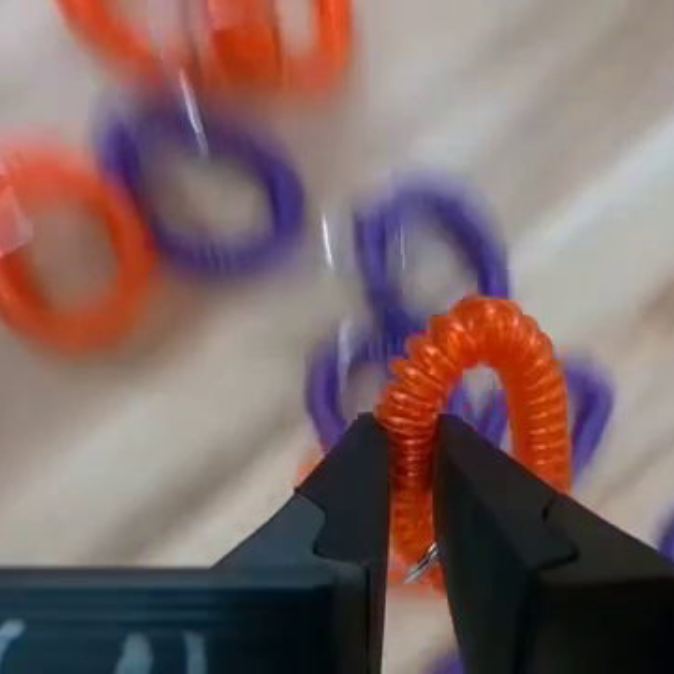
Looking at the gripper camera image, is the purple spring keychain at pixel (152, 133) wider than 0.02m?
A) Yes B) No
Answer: A
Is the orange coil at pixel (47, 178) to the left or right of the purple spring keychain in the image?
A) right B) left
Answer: B
